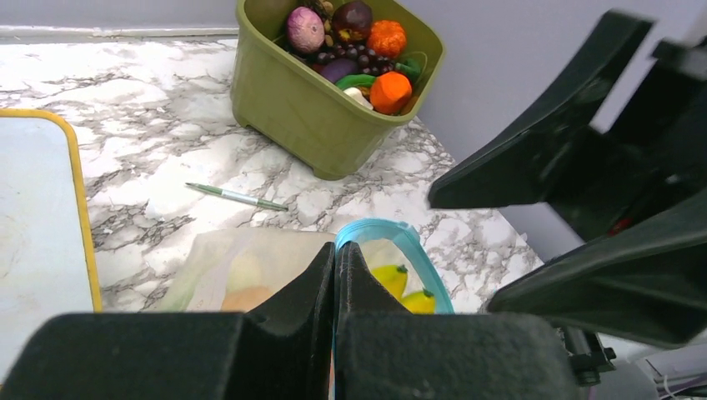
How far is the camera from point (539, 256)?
799mm

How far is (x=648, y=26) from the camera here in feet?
0.494

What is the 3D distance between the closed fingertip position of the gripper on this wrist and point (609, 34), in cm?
15.4

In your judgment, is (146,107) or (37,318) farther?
(146,107)

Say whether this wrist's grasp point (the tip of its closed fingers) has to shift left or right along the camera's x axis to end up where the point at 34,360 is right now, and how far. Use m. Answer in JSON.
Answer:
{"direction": "left", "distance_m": 0.021}

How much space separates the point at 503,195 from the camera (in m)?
0.192

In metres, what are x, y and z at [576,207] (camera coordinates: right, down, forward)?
(0.116, 0.002, 0.189)

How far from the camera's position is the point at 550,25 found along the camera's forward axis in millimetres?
642

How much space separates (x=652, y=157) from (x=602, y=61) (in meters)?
0.048

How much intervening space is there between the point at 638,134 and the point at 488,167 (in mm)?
70

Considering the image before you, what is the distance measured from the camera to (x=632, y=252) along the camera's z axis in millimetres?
117

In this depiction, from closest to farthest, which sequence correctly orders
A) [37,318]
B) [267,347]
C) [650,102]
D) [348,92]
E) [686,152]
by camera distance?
[267,347] → [686,152] → [650,102] → [37,318] → [348,92]

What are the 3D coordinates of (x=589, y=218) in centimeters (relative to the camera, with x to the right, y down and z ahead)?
(11.8, 0.7, 18.2)

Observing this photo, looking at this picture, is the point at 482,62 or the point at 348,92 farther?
the point at 482,62

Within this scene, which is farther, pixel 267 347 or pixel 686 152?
pixel 686 152

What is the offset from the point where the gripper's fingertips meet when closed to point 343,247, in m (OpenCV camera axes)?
(0.002, -0.002, -0.015)

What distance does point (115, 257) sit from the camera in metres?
0.383

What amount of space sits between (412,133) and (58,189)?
634 mm

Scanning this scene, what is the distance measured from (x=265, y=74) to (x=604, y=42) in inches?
15.69

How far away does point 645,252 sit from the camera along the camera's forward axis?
116mm

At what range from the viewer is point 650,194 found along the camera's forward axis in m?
0.158

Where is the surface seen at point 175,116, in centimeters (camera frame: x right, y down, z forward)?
(-26.4, -12.9, 52.1)

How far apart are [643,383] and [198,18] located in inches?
41.99

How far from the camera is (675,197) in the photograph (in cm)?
15.4

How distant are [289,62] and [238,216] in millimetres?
207

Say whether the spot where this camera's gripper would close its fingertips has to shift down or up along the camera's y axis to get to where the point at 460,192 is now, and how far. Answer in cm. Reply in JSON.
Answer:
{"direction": "up", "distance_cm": 2.4}

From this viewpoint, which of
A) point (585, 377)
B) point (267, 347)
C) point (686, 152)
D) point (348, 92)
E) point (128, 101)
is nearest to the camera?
point (267, 347)
